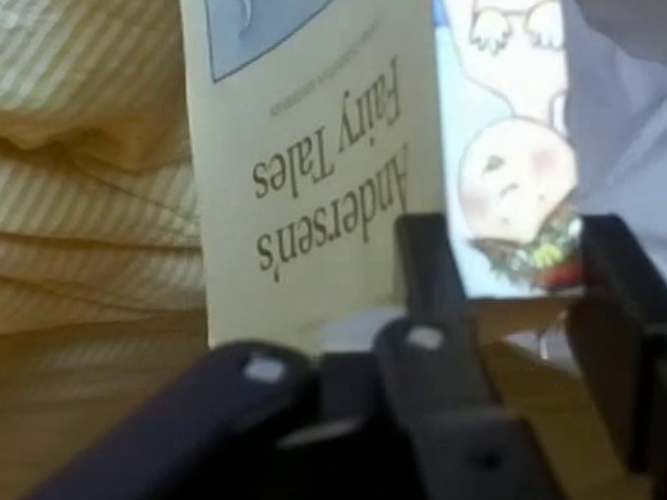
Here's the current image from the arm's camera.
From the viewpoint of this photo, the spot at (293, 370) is 0.12 m away.
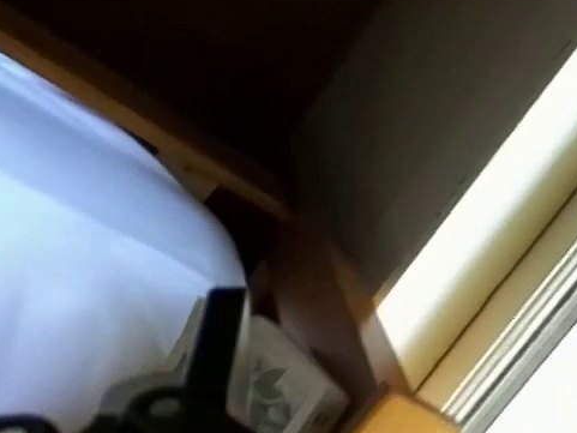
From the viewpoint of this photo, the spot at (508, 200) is 0.77 m away.
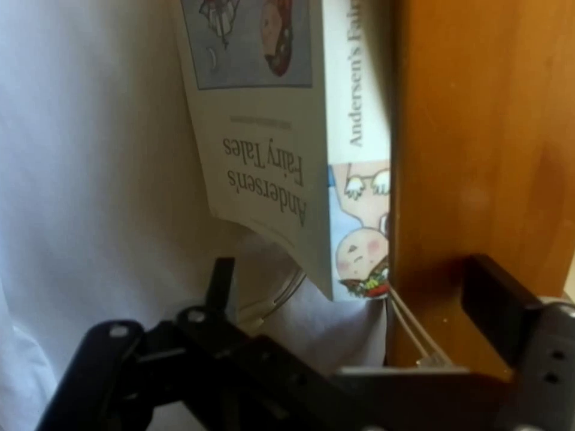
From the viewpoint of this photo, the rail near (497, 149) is 0.14 m away.
